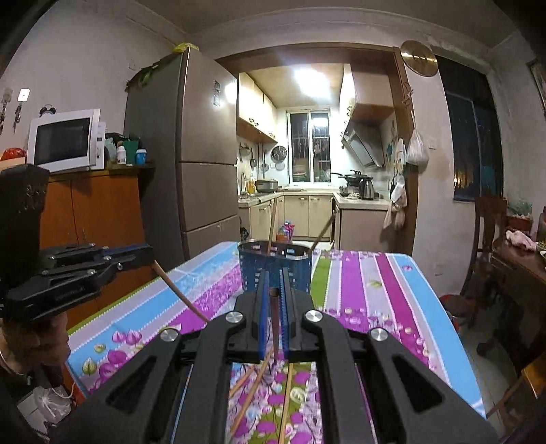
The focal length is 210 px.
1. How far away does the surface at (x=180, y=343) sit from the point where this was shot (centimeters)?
6.4 cm
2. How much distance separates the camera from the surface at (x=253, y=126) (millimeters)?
2286 mm
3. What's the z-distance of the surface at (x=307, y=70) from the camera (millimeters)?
1984 mm
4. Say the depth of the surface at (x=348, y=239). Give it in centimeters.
171.0 cm
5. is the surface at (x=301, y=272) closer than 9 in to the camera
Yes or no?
no
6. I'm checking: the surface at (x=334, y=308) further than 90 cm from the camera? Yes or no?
no
